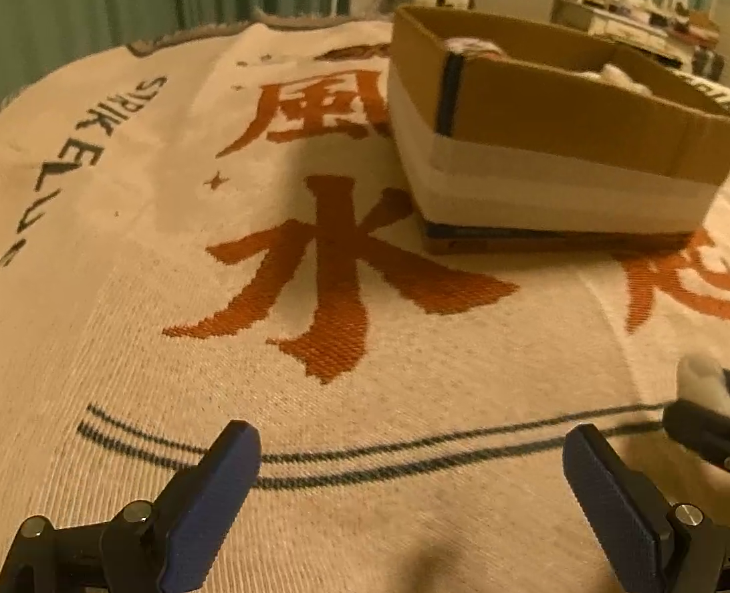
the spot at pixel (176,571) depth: 6.0 centimetres
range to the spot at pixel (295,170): 28.5 centimetres
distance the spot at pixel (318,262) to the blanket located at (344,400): 8.4 centimetres
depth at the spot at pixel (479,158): 17.4 centimetres
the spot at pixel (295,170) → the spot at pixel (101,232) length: 14.1 centimetres
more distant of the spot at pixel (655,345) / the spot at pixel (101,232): the spot at pixel (101,232)
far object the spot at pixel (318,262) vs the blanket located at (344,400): the spot at pixel (318,262)
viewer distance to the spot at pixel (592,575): 11.1 centimetres
